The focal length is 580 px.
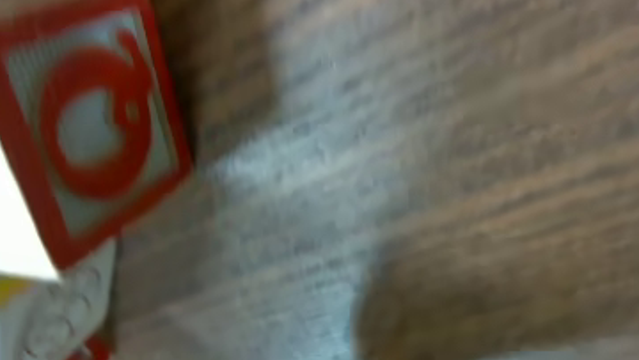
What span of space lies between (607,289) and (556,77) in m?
0.030

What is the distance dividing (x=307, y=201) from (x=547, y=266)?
3.5cm

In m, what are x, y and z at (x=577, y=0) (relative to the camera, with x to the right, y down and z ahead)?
(0.027, -0.019, 0.061)

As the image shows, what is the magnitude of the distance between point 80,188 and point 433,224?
0.046 metres

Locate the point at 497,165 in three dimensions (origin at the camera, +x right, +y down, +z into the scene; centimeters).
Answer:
(2.3, -0.2, 7.2)

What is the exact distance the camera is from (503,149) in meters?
0.071

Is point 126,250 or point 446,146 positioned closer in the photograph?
point 446,146

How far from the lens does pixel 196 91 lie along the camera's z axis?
0.278 feet

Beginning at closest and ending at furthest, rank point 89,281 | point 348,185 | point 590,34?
point 590,34 < point 348,185 < point 89,281

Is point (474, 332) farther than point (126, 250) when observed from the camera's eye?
No

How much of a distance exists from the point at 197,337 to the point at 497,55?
0.252ft

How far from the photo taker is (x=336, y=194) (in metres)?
0.084

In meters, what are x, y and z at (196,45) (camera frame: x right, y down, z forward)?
(-0.017, -0.018, 0.081)

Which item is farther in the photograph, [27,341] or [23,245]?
[27,341]

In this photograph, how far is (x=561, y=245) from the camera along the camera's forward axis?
2.90 inches

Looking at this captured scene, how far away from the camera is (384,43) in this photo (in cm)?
7.1

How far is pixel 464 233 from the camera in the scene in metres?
0.078

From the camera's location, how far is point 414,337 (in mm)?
90

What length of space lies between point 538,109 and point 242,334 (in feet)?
0.218

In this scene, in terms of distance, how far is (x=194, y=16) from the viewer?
0.260 feet

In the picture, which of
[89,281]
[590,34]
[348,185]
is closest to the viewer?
[590,34]

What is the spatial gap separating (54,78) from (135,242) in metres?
0.045

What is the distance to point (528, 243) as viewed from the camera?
75 millimetres
